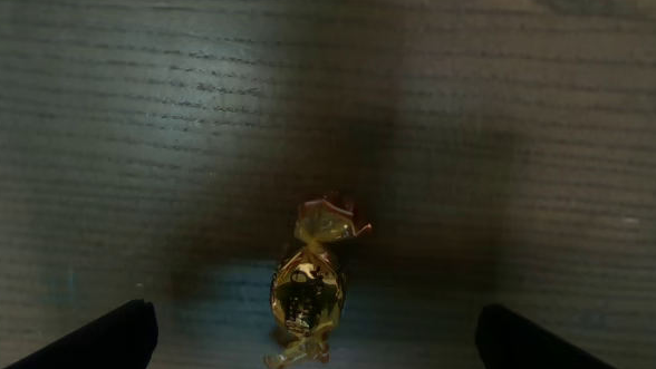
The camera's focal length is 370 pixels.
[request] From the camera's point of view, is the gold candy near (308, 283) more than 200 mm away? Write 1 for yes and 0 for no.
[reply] 0
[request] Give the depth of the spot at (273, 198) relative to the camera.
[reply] Somewhere near 103 mm.
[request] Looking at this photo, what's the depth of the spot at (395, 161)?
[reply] 102 mm or so.
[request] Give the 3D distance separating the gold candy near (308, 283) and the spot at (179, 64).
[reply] approx 67 mm
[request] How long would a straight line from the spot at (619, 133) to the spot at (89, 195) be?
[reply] It comes to 150 mm.
